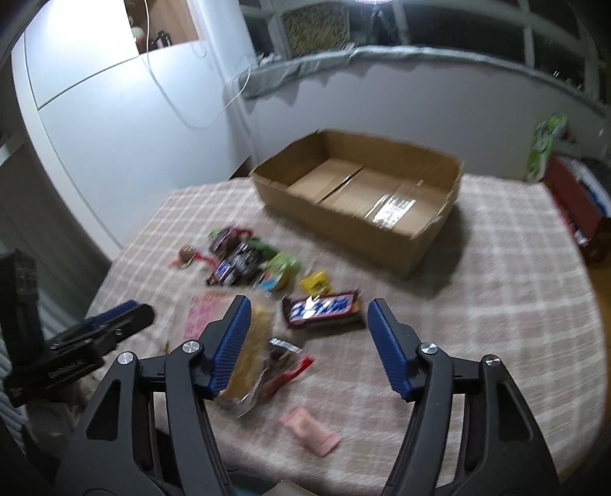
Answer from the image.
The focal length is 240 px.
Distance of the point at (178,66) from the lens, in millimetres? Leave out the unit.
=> 473
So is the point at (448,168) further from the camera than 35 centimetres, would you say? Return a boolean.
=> false
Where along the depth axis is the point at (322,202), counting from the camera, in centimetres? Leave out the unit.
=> 33.7
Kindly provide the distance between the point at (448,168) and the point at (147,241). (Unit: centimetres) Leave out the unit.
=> 54.0
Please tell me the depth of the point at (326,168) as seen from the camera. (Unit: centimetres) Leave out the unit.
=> 40.2
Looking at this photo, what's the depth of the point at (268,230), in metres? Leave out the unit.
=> 0.329
